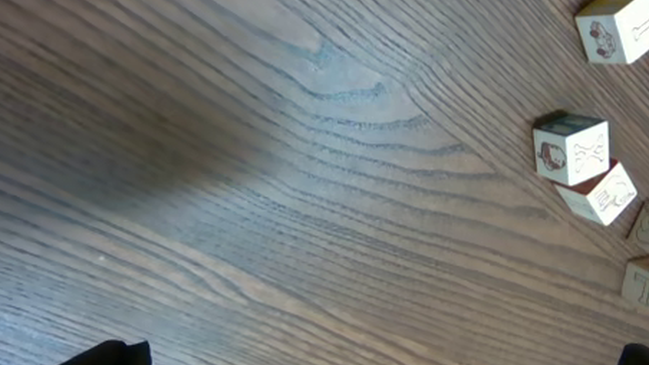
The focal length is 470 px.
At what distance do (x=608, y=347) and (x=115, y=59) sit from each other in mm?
402

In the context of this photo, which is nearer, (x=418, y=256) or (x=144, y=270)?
(x=144, y=270)

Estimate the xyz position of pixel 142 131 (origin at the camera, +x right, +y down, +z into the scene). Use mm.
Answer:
(-82, -23, 221)

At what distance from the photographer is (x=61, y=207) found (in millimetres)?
220

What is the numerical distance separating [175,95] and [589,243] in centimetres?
29.0

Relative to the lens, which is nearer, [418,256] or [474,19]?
[474,19]

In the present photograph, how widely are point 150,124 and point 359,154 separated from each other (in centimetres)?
10.4

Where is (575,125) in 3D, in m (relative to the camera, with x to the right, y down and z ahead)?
(0.148, -0.034, 0.265)

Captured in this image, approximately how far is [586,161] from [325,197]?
15.4cm

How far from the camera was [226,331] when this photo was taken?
0.850 feet

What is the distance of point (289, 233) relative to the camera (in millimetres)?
254

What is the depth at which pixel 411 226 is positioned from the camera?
0.900ft

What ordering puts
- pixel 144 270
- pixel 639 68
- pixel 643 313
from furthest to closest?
pixel 643 313
pixel 639 68
pixel 144 270

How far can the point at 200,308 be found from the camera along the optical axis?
25.1 centimetres

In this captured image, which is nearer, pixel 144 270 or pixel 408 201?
pixel 144 270

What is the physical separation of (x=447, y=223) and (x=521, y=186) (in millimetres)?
57

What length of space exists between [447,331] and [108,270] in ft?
0.68

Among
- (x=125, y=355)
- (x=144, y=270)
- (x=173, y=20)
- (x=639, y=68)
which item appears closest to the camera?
(x=125, y=355)

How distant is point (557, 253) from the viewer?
1.030 ft

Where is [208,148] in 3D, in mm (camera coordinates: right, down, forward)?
(-55, -16, 231)

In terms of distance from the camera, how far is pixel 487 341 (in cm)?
31.7

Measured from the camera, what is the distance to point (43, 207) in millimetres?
218

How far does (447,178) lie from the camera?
27.3 cm
